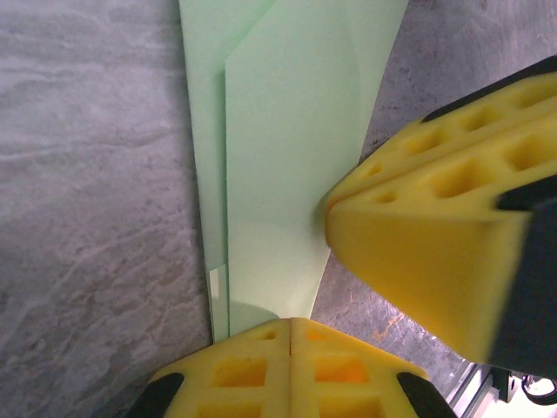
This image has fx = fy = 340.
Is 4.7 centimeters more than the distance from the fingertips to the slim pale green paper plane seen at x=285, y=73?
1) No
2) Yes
1

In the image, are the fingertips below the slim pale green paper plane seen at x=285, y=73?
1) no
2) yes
2

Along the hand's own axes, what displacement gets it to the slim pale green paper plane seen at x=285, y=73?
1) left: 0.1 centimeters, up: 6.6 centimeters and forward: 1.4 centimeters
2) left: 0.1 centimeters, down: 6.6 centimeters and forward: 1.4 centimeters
1

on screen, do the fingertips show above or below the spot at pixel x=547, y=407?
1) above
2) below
1

